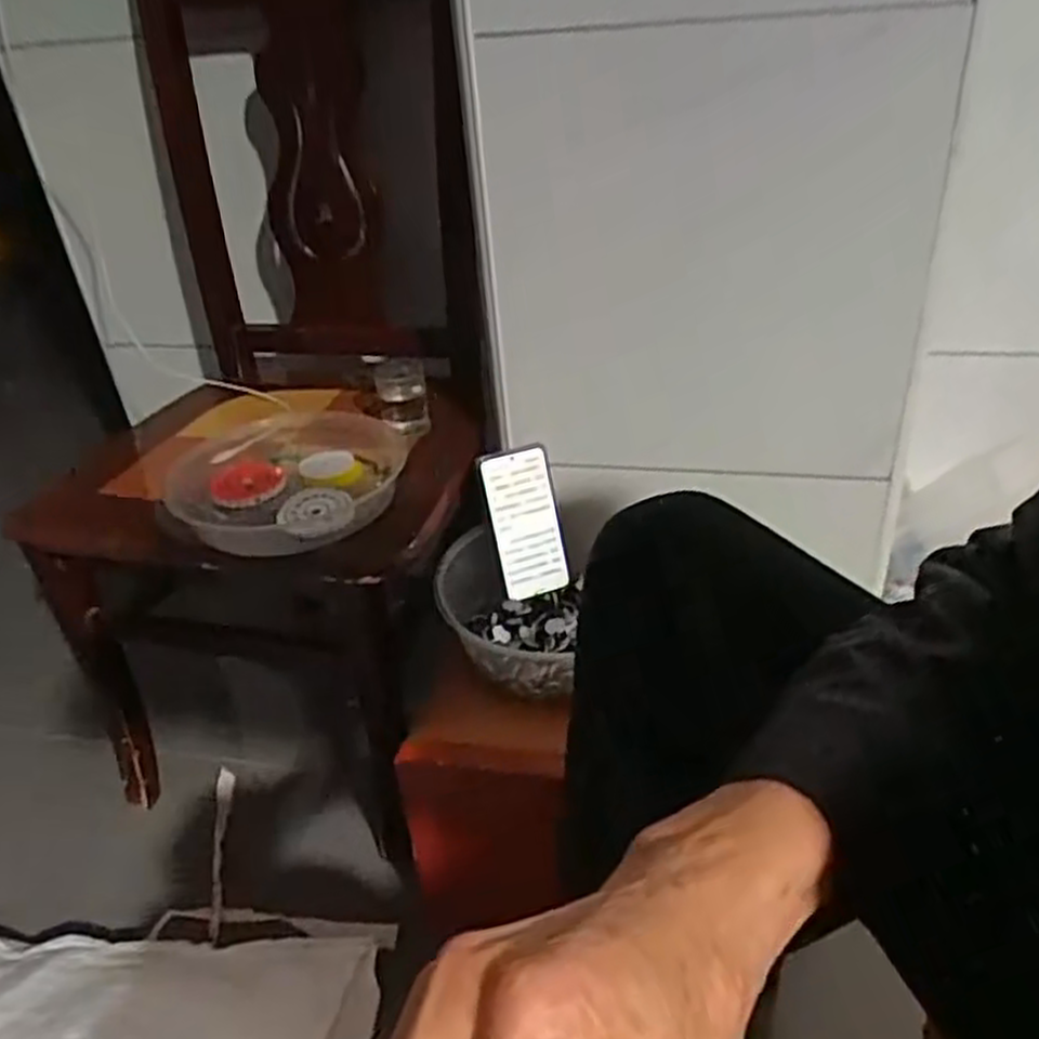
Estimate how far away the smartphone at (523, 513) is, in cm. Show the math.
Edge pixels: (509, 450), (541, 595)
Actual size across the line of sight ~ 16.0 cm
Apparent size = sqrt((541 - 509)**2 + (595 - 450)**2) = 148 px
Focal length ~ 870 px
Distance from the camera = focal length * actual size / apparent size = 870 * 16.0 / 148 = 94.1 cm
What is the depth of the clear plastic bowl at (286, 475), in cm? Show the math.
Edge pixels: (175, 519), (410, 441)
Actual size across the line of sight ~ 25.6 cm
Apparent size = sqrt((410 - 175)**2 + (519 - 441)**2) = 248 px
Distance from the camera = focal length * actual size / apparent size = 870 * 25.6 / 248 = 89.8 cm
